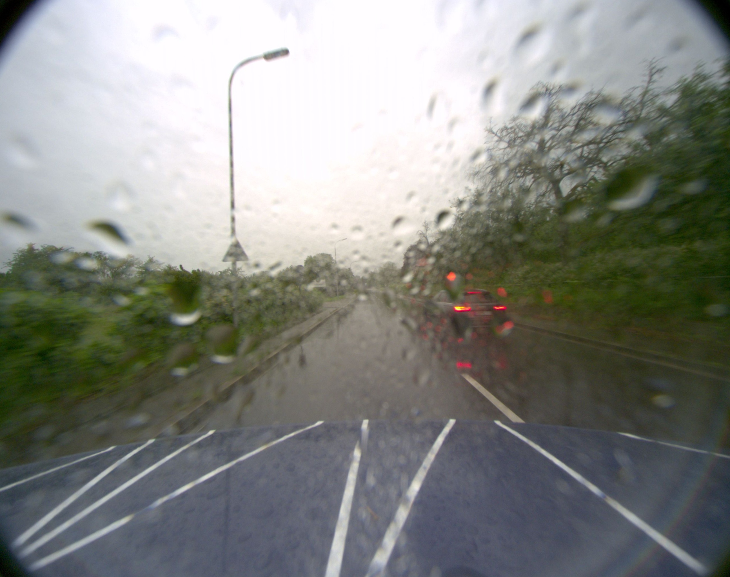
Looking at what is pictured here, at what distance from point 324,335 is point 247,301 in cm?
319

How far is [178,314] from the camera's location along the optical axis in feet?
17.7

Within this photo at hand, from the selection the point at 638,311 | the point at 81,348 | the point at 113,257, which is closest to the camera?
the point at 81,348

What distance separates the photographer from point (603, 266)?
11.1 metres

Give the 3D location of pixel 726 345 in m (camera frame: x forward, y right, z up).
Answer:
(5.18, 7.28, -1.09)

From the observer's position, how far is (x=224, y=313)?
24.8 ft

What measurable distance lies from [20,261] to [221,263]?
6660 cm

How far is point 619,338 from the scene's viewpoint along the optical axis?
23.7 feet

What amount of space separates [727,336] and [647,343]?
1.30 metres

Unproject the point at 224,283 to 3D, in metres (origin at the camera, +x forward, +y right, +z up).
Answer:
(44.04, -24.48, 1.39)

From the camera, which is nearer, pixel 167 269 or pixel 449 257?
pixel 449 257

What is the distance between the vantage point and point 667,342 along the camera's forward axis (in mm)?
5976

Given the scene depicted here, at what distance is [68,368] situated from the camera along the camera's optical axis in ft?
11.6

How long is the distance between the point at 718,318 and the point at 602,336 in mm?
2239

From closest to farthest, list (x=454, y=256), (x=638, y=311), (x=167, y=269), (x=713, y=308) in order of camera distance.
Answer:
(x=713, y=308) < (x=638, y=311) < (x=454, y=256) < (x=167, y=269)

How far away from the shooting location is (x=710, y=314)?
5639mm

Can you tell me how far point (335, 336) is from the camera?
9108mm

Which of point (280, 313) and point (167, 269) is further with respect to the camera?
point (167, 269)

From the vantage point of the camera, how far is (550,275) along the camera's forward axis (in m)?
13.5

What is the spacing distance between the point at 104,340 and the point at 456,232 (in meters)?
28.9

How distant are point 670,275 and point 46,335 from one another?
14434mm

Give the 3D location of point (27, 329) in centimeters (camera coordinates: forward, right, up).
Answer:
(306, -404, -46)

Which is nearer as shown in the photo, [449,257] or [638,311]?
[638,311]
